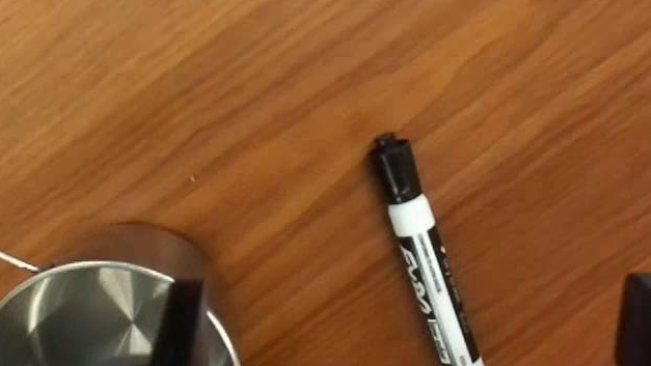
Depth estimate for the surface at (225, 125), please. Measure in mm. 319mm
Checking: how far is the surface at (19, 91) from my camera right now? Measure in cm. 30.5cm
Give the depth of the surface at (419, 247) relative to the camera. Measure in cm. 32.6cm
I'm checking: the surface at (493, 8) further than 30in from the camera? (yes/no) no
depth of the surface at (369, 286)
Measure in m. 0.341m
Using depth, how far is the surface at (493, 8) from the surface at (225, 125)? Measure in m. 0.122m
